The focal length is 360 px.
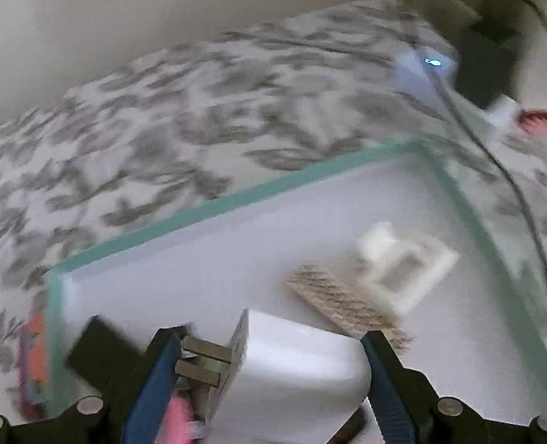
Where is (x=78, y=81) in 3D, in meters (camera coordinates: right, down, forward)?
(-0.300, -0.223, 0.470)

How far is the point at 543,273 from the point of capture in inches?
7.57

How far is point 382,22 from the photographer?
1.246 feet

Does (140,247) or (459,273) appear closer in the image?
(459,273)

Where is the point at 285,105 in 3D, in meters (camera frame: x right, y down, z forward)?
(0.011, -0.105, 0.313)

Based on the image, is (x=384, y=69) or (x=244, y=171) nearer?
(x=244, y=171)

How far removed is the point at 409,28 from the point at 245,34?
20.1 centimetres

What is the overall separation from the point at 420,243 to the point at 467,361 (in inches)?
2.99

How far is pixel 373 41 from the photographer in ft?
1.170

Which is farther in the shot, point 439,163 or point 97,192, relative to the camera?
point 97,192

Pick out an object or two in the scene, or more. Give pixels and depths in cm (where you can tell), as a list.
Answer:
- black cable (526, 210)
- tan patterned strip (341, 303): 19.4 cm
- white wall charger (293, 383): 9.4 cm

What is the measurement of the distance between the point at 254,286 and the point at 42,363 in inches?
6.45

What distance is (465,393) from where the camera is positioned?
165 mm

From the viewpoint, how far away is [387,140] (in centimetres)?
27.6

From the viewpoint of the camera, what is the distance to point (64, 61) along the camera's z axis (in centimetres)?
43.8

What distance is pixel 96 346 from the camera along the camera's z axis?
0.191 meters

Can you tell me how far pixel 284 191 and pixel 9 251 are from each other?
28.2 centimetres

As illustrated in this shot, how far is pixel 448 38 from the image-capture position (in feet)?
1.523
